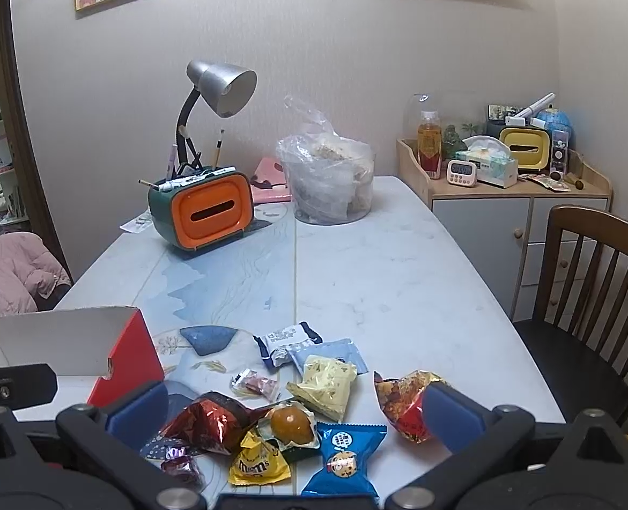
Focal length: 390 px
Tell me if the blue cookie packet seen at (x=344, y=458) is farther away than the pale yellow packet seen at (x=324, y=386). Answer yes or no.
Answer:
no
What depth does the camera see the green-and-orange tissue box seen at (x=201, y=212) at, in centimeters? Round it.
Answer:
The green-and-orange tissue box seen at (x=201, y=212) sits about 78 cm away.
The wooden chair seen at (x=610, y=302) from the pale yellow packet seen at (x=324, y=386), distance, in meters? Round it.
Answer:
Just about 0.89 m.
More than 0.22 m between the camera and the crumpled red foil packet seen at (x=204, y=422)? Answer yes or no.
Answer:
yes
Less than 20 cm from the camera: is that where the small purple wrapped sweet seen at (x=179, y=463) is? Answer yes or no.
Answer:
no
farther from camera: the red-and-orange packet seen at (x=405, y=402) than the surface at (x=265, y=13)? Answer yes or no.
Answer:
no
